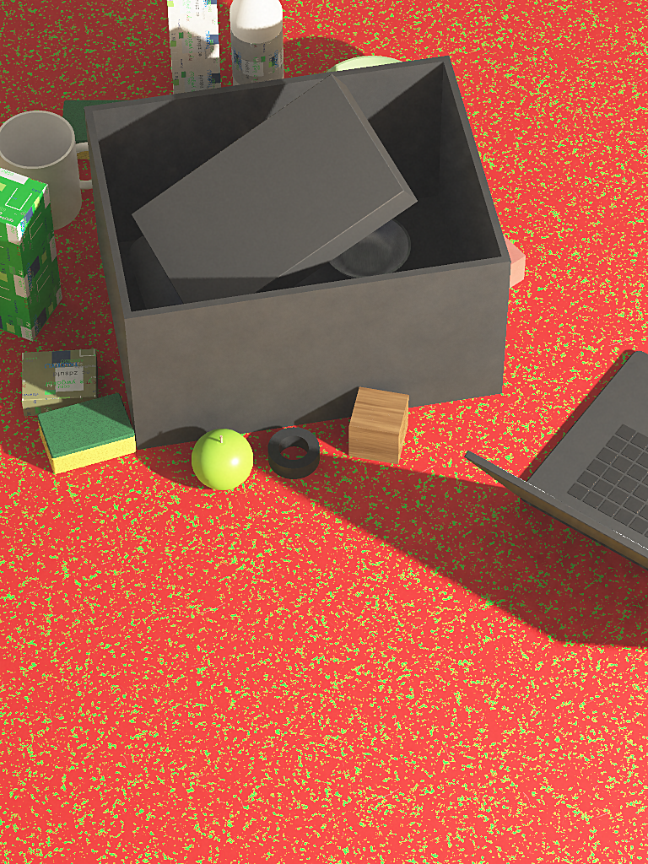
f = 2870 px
Can the hand, opened 0.19 m, get around the box located at 57,380?
Yes.
Guess the length of the sponge located at 86,433. Measure in meters.
0.09
Estimate, in the real 3D scene, the distance from the mug located at 45,159 to the sponge located at 86,433. Measure in meters.
0.40
Looking at the picture, what's the actual width of the sponge located at 86,433? Measure in meters.
0.07
Can you tell how far the mug located at 45,159 is from the camera? Measure in meters.
3.29
